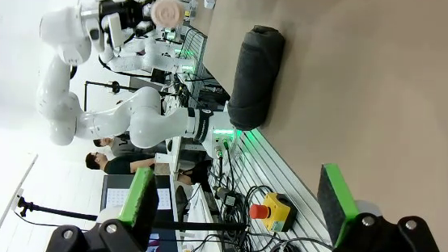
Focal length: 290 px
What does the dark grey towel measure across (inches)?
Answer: approximately 3.0 inches
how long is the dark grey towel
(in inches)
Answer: approximately 8.1 inches
